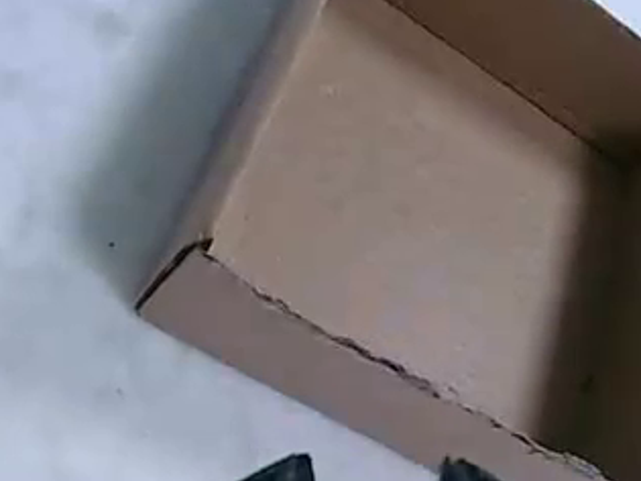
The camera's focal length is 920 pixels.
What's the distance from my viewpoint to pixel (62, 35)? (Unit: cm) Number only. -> 26.8
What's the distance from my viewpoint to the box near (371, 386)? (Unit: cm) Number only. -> 24.0
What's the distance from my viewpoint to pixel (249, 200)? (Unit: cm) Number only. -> 28.3
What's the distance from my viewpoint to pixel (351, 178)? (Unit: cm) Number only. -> 30.4
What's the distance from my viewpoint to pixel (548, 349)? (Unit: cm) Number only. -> 31.6
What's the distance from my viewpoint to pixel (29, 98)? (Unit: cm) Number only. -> 25.7
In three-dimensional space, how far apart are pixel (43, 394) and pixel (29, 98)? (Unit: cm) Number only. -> 8.1
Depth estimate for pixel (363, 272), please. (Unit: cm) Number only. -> 29.3
